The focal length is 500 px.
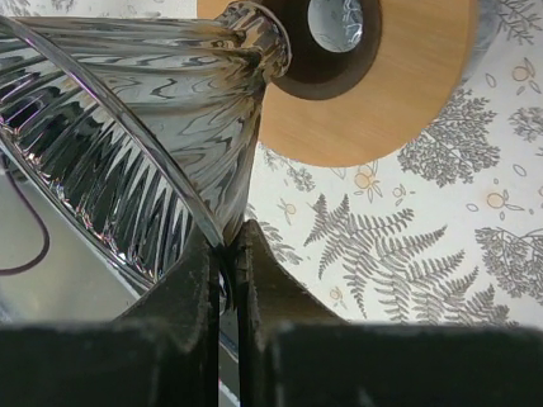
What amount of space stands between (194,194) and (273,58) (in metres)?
0.072

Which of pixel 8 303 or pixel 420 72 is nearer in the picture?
pixel 420 72

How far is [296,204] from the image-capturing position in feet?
1.233

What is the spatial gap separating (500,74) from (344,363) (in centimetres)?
26.8

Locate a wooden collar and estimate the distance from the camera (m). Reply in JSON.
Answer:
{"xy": [404, 18], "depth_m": 0.173}

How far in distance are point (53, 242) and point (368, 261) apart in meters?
0.443

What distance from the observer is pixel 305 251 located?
38.9cm

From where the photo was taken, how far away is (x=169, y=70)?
129mm

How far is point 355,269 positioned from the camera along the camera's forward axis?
367 mm

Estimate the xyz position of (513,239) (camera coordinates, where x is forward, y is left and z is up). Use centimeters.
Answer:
(29.4, -13.7, -2.0)

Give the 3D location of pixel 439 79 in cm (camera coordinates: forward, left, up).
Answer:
(17.5, -5.9, 4.4)

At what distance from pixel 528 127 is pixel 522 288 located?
97 millimetres

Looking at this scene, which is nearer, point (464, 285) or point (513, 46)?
point (513, 46)

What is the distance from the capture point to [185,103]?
0.128 metres

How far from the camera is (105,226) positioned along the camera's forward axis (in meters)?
0.182

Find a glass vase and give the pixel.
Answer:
(228, 245)

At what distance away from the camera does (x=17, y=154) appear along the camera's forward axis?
0.173 meters

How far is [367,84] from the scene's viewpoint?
0.191 meters
